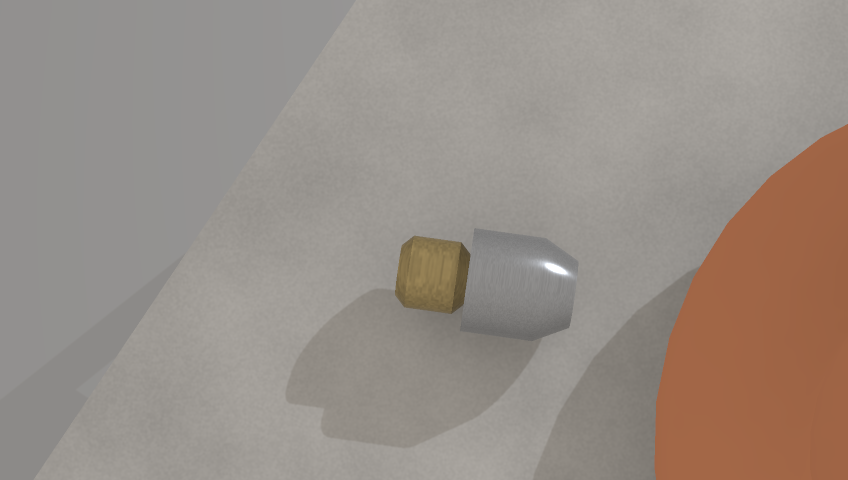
Looking at this photo, what's the depth of the point at [297, 62]?
a) 80.1 cm
b) 112.7 cm
c) 158.4 cm
d) 57.0 cm
Answer: a) 80.1 cm
Looking at this photo, what's the depth of the plug at [491, 283]?
a) 30.2 cm
b) 47.5 cm
Answer: b) 47.5 cm
Looking at this photo, what's the depth of the point at [458, 276]?
a) 33.6 cm
b) 47.9 cm
Answer: b) 47.9 cm
Looking at this photo, what's the depth of the point at [804, 106]?
a) 50.4 cm
b) 26.1 cm
c) 188.6 cm
d) 97.5 cm
Answer: a) 50.4 cm
